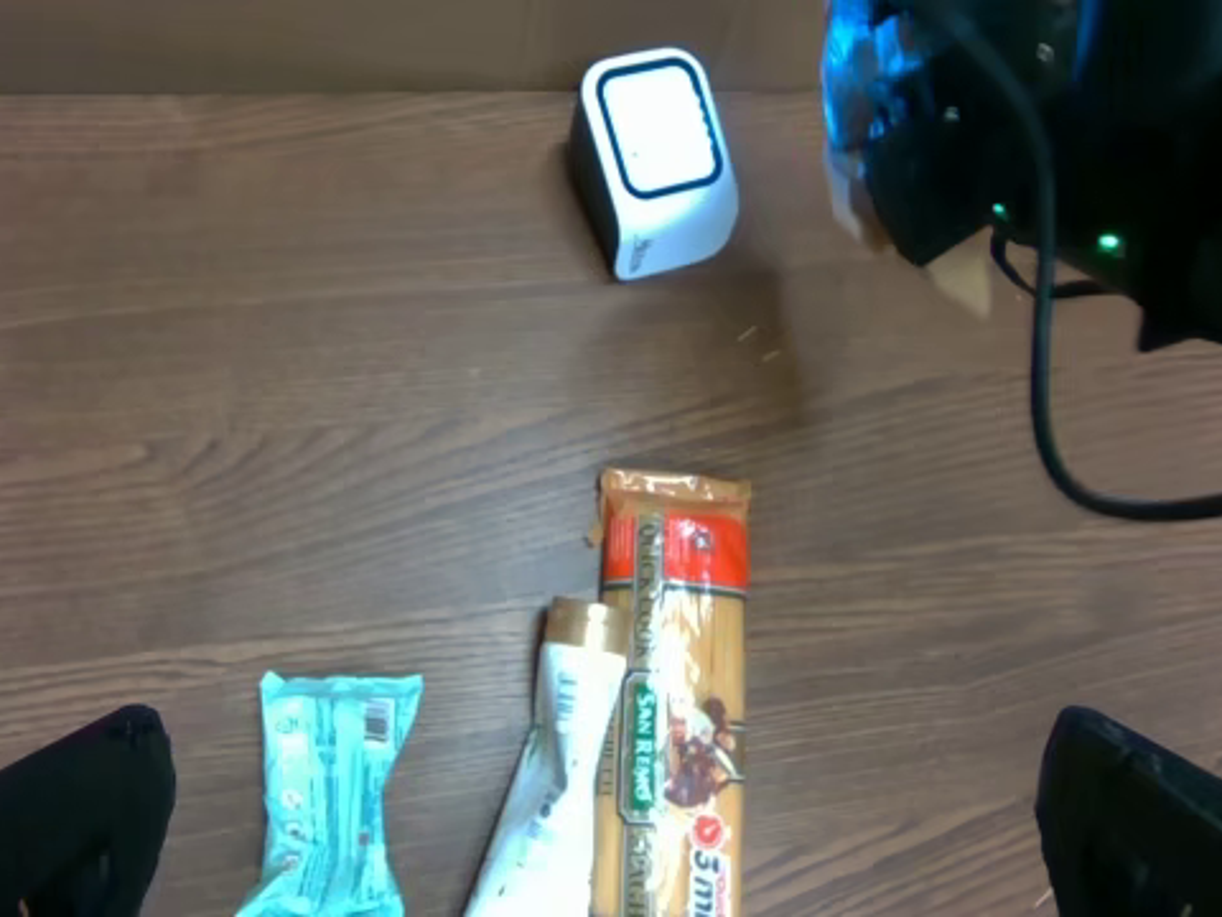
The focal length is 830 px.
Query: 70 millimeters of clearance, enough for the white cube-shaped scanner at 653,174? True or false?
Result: false
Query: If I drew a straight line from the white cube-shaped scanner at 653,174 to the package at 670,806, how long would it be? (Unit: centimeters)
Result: 38.0 centimeters
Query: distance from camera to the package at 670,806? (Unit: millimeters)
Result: 448 millimeters
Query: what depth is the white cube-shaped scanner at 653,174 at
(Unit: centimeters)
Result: 53.0 centimeters
